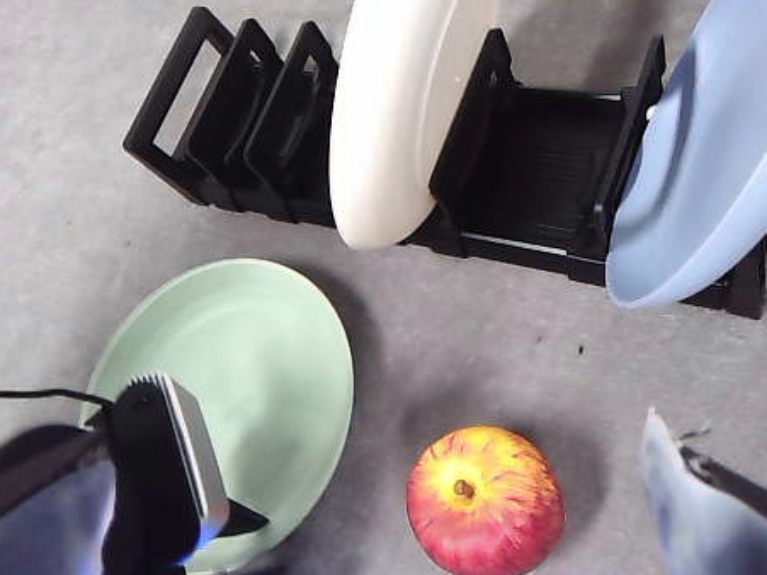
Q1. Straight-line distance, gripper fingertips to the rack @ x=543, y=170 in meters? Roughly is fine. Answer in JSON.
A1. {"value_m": 0.36}

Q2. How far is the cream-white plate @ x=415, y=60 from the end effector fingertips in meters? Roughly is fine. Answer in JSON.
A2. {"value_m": 0.23}

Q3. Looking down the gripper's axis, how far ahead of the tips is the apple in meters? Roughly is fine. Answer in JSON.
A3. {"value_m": 0.17}

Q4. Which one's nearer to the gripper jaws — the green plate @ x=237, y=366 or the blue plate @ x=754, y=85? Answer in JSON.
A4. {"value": "blue plate"}

